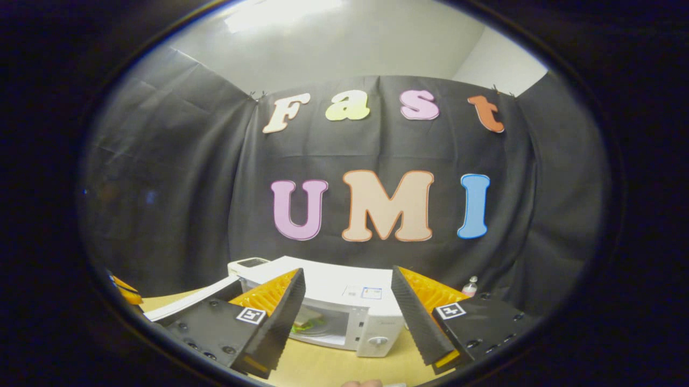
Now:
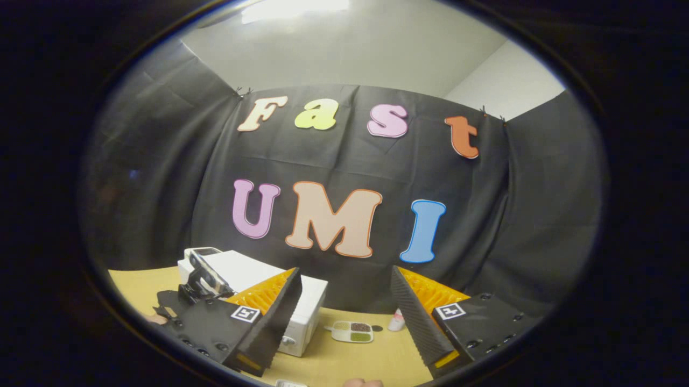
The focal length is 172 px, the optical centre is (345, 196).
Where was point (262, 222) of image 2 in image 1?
[312, 221]
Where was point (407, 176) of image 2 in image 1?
[450, 154]
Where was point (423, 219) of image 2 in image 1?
[473, 193]
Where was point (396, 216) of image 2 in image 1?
[447, 194]
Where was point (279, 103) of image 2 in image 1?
[302, 100]
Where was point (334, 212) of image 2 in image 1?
[389, 197]
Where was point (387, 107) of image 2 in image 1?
[414, 92]
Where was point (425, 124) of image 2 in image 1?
[453, 105]
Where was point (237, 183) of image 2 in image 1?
[274, 185]
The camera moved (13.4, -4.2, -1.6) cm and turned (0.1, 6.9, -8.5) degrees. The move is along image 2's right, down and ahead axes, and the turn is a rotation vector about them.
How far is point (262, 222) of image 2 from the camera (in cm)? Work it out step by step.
In image 1: (312, 221)
Lens distortion: too large to triangulate
Depth by eye ≈ 70.8 cm
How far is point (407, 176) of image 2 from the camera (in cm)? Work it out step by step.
In image 1: (450, 154)
Lens distortion: too large to triangulate
Depth by eye ≈ 65.4 cm
